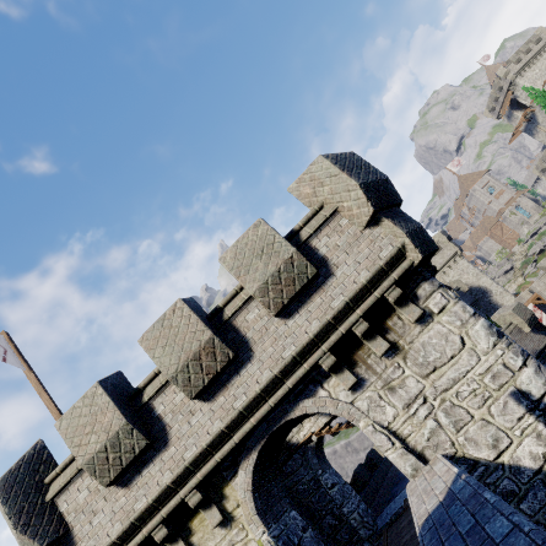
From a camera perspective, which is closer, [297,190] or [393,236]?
[393,236]

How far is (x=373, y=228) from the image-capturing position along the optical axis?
28.3 feet

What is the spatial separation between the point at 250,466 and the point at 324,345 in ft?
9.94

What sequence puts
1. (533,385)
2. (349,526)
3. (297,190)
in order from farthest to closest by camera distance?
(349,526) → (297,190) → (533,385)

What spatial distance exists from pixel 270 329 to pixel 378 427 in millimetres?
3038

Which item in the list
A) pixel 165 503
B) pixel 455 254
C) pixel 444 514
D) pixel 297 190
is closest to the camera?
pixel 444 514

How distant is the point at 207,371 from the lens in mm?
8217

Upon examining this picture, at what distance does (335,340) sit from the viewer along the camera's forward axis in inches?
319

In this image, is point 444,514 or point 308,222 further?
point 308,222

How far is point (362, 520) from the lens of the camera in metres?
13.6

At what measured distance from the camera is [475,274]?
4938 cm

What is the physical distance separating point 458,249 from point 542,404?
48.0 m

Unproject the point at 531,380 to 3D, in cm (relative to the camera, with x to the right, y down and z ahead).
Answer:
(508, 211, 716)

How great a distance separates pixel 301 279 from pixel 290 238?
1211mm

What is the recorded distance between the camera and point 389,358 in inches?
317

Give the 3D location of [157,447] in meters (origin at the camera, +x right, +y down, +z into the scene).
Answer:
(-2.47, 3.78, 8.30)

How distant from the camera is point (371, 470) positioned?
20355mm

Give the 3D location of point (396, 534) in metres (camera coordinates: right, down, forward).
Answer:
(3.82, 8.04, 11.02)

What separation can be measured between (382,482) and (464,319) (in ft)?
46.1

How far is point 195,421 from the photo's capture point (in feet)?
27.1

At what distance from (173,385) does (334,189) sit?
18.5ft

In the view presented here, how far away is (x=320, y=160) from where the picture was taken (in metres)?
8.98

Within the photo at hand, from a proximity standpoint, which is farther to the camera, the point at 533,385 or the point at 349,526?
the point at 349,526
